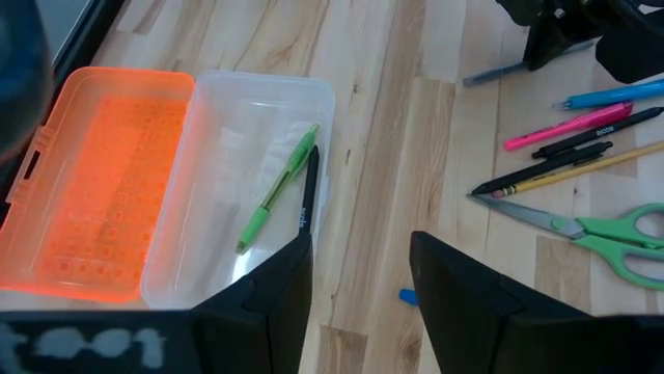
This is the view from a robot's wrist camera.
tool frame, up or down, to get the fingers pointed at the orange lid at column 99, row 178 Move the gripper down.
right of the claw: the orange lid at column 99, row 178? No.
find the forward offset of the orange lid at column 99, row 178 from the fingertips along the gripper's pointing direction Around 0.212 m to go.
